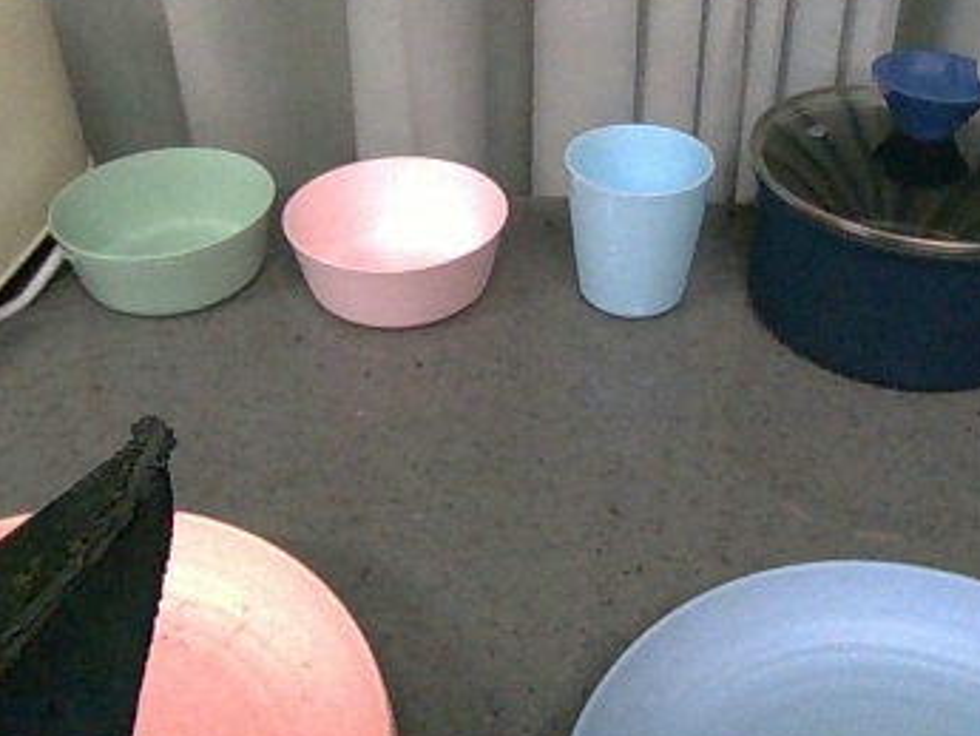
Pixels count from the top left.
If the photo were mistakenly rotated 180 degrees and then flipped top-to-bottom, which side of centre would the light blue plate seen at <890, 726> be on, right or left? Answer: left
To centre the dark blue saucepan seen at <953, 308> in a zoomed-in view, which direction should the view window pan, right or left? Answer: right
